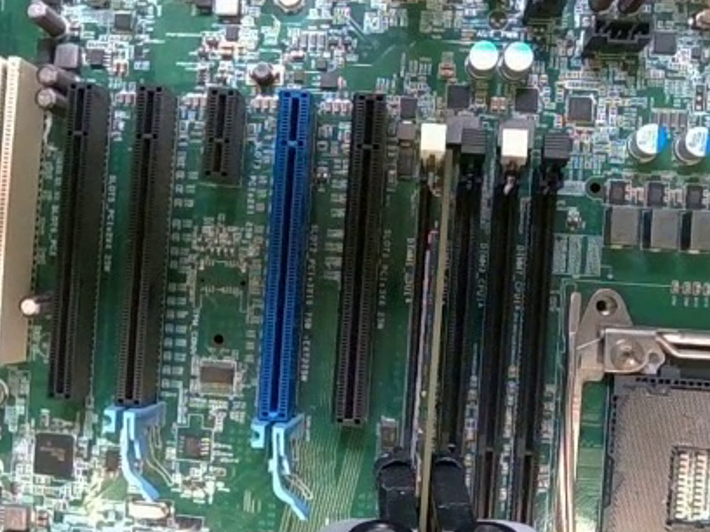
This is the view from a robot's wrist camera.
Prompt: need distance the processor socket near (696, 472) to the ram near (428, 317)
Response: 83mm

Prompt: From this vantage point, how far off is the ram near (428, 317)?
Response: 190mm

Prompt: i need the depth for the processor socket near (696, 472)
Response: 179mm

Prompt: depth of pixel (4, 35)
Response: 206mm

Prompt: Estimate how far from the lens pixel (254, 419) is.
Response: 186mm

Prompt: If I drew a straight line from pixel (89, 517) to pixel (260, 199), how long would it be?
Response: 105mm

